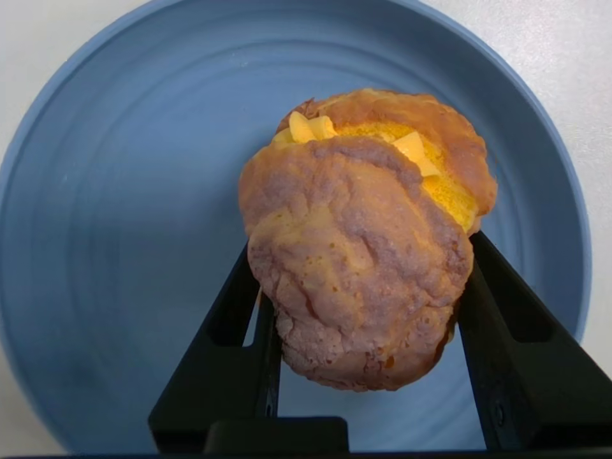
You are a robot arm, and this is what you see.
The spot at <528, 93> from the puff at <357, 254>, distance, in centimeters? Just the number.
8.1
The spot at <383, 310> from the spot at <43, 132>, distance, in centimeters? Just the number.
12.0
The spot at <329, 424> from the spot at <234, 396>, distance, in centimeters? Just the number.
2.0
